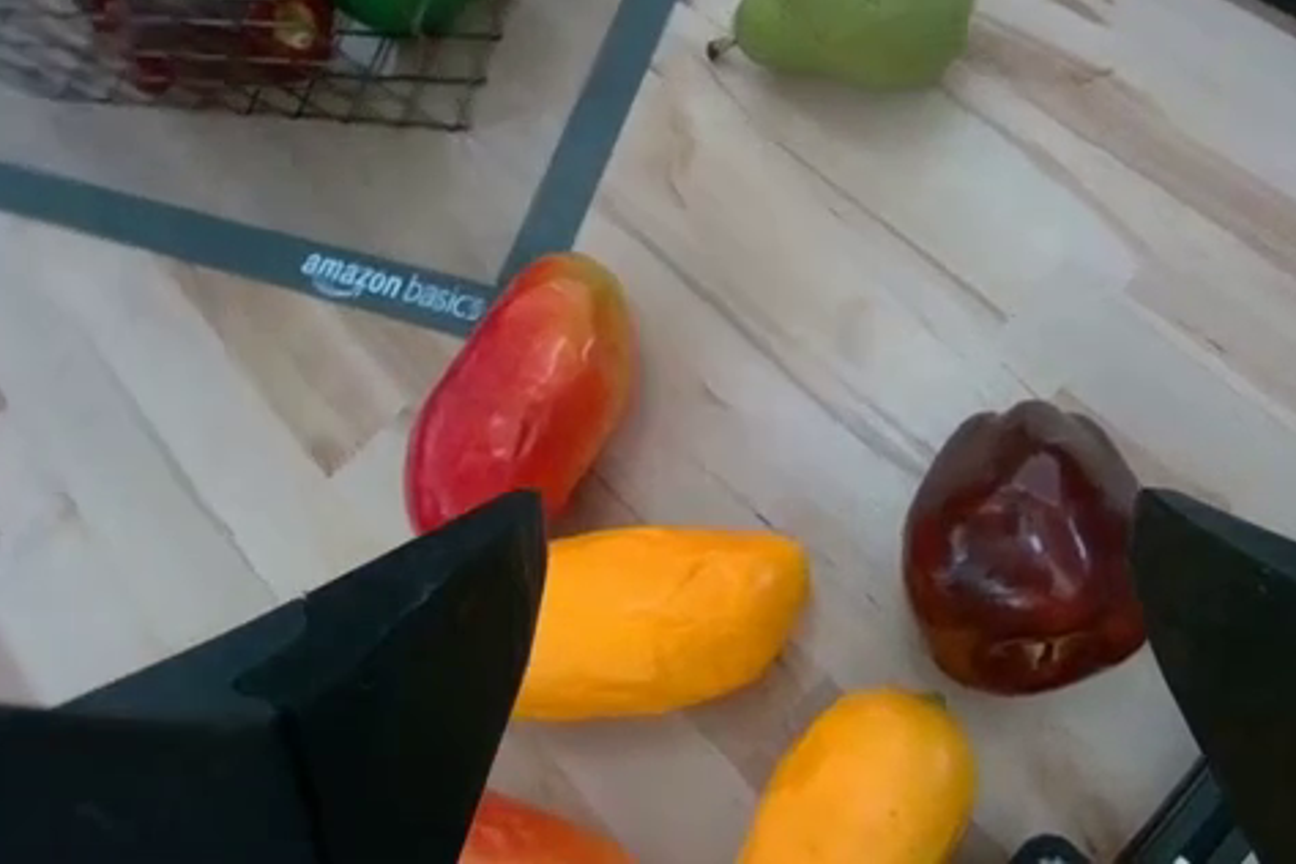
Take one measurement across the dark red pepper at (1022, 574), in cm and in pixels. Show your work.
Real size ≈ 8.2 cm
Opposite edges: (1013, 409), (1029, 693)
Apparent size = √((1029 - 1013)² + (693 - 409)²) = 284 px
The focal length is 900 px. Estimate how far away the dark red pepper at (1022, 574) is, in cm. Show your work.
Depth = focal length · real size / apparent size = 900 · 8.2 / 284 = 26.0 cm
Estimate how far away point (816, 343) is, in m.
0.342
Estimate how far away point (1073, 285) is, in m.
0.333
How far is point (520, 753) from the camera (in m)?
0.309
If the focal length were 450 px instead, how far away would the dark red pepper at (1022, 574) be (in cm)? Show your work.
Depth = focal length · real size / apparent size = 450 · 8.2 / 284 = 13.0 cm
